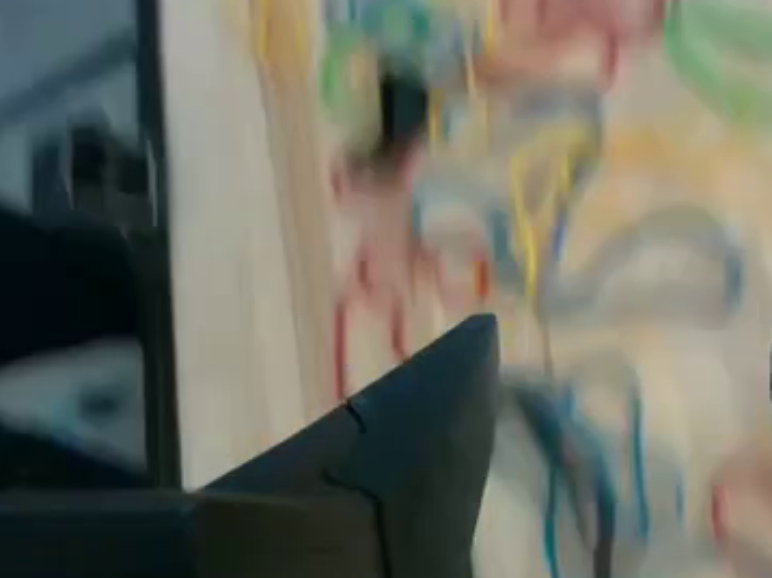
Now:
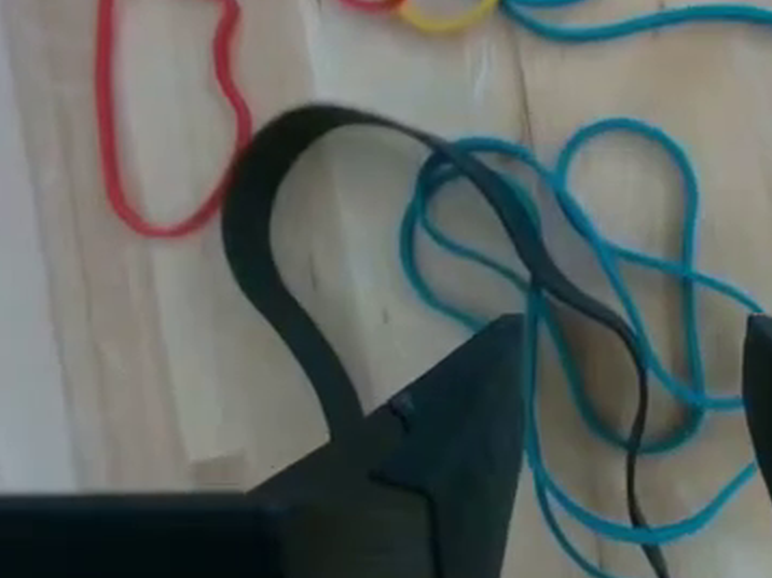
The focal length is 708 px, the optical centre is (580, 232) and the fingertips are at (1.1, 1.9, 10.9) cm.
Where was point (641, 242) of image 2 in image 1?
[612, 436]
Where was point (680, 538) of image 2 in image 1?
out of view
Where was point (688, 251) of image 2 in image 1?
[638, 440]
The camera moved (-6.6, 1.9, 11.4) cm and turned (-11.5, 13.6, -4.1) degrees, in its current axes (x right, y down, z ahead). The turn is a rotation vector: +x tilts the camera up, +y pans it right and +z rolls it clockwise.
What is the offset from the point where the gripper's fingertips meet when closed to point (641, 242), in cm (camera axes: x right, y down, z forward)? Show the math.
Match in image 1: (612, 436)
Lens distortion: small
Corrected for the turn = (612, 436) rotated by (11.5, -13.6, 4.1) degrees = (434, 286)
Parallax in x = 434 - 641 = -207 px
Pixels from centre = 434 - 580 = -146 px
Depth = (focal length × move right - pixels from centre × move ahead) / parallax = (708 × (-6.6) - (-146) × 11.4) / (-207) = (-4672.8 - (-1664.4)) / (-207) = -3008.4 / (-207) = 14.5 cm
Right of the camera = (x - centre x) × depth / focal length = (641 - 580) × 14.5 / 708 = 1.2 cm
Down from the camera = (y - centre y) × depth / focal length = (242 - 232) × 14.5 / 708 = 0.2 cm
From the fingertips = (right, down, depth) - fingertips = (1.2, 0.2, 14.5) - (1.1, 1.9, 10.9) = (0.1, -1.7, 3.6) cm
Would closing now pinch that exact spot? no
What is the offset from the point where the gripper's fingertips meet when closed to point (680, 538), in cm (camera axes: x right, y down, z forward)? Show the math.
Match in image 1: out of view, so can't triangulate
Estimated depth ≈ 14.0 cm
Right of the camera = (x - centre x) × depth / focal length = (680 - 580) × 14.0 / 708 = 2.0 cm
Down from the camera = (y - centre y) × depth / focal length = (538 - 232) × 14.0 / 708 = 6.1 cm
From the fingertips = (right, down, depth) - fingertips = (2.0, 6.1, 14.0) - (1.1, 1.9, 10.9) = (0.9, 4.2, 3.1) cm
Would closing now pinch that exact spot? no
